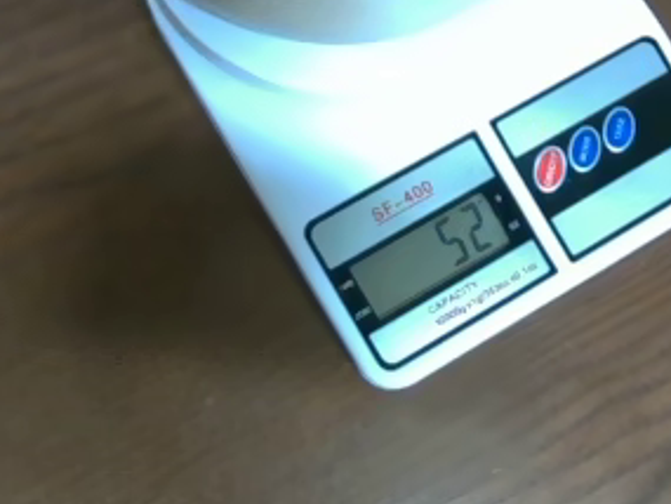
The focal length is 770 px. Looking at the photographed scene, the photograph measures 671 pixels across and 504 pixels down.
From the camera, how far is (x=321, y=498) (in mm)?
249

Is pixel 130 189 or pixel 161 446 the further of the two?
pixel 130 189

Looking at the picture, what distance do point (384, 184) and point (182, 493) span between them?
0.399ft

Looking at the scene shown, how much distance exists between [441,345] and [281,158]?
0.264 ft

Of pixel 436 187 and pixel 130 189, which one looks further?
pixel 130 189

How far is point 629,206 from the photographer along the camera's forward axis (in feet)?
0.849

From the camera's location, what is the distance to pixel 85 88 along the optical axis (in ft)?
0.945

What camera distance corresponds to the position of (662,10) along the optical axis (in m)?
0.295

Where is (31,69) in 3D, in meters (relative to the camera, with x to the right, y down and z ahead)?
(-0.109, -0.065, 0.290)

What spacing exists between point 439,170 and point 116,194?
114mm

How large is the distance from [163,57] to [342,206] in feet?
0.306

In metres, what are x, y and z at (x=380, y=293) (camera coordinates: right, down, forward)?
(0.015, 0.014, 0.249)

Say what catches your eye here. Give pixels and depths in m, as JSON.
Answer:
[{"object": "scale", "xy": [424, 246], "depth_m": 0.252}]

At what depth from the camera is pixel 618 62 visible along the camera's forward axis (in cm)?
26.6

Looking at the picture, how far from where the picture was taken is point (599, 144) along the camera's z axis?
261mm

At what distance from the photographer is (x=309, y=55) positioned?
0.827 ft

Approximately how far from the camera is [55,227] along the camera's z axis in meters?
0.274
